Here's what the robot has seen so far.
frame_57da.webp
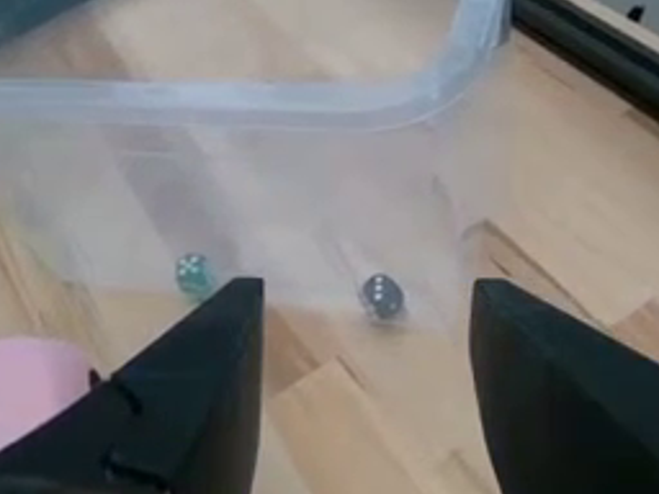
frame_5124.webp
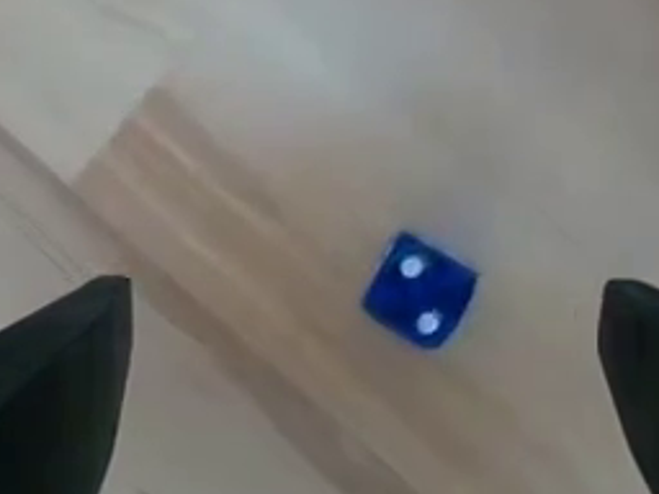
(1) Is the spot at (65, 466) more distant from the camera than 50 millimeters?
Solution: Yes.
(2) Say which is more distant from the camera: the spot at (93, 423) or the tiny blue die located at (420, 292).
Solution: The tiny blue die located at (420, 292) is the farther one.
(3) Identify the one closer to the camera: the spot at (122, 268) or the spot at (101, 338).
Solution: It's the spot at (101, 338).
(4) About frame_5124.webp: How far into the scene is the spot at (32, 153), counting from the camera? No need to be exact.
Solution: Estimated at 136 millimeters.
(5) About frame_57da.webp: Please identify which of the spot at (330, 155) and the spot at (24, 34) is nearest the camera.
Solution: The spot at (330, 155) sits closer.
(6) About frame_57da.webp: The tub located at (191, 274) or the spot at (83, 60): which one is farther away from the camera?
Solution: The spot at (83, 60) is farther.
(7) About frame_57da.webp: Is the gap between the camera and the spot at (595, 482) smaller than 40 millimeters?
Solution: No.
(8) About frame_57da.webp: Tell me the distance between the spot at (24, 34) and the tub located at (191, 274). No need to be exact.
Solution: approx 150 millimeters
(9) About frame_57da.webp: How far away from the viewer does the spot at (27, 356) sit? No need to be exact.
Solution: Roughly 294 millimeters.
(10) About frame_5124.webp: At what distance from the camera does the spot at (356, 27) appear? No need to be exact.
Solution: It's about 132 millimeters away.
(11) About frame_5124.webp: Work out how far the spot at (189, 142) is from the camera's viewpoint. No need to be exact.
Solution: Somewhere near 135 millimeters.
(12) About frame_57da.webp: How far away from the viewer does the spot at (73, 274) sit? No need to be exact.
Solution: It's 419 millimeters away.
